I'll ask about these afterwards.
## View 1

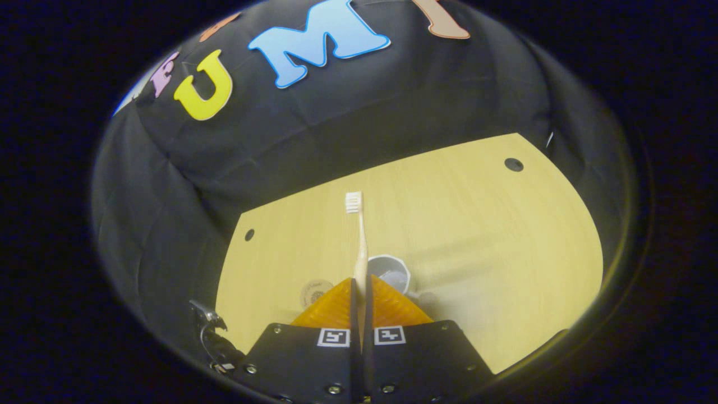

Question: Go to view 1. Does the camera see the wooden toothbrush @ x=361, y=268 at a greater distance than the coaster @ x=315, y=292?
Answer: No

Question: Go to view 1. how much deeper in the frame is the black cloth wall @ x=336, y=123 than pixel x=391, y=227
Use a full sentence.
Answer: From the camera, the black cloth wall @ x=336, y=123 is more distant than pixel x=391, y=227 by 94 mm.

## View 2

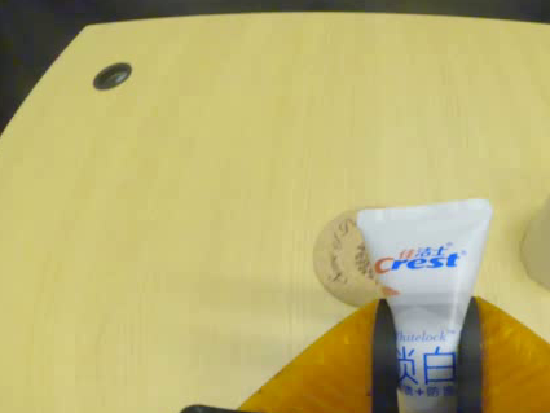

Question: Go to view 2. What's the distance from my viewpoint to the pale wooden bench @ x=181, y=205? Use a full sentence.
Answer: The distance from the camera to the pale wooden bench @ x=181, y=205 is 421 mm.

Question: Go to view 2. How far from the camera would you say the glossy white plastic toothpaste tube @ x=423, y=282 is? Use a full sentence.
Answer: The distance between the lens and the glossy white plastic toothpaste tube @ x=423, y=282 is 126 mm.

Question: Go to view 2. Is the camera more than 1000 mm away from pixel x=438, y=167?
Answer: No

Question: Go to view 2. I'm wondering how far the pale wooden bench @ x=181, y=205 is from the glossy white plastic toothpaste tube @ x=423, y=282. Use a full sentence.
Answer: The distance from the glossy white plastic toothpaste tube @ x=423, y=282 to the pale wooden bench @ x=181, y=205 is 329 mm.

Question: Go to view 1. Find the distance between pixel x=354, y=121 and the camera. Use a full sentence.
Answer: From the lens, pixel x=354, y=121 is about 469 mm away.

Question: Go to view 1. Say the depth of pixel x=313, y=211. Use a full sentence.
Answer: From the look of it, pixel x=313, y=211 is 518 mm from the camera.

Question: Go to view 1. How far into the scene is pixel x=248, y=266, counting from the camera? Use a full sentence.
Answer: Along the camera's viewing axis, pixel x=248, y=266 is 469 mm out.

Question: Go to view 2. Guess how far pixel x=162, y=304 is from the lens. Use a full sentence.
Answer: In camera coordinates, pixel x=162, y=304 has a depth of 368 mm.

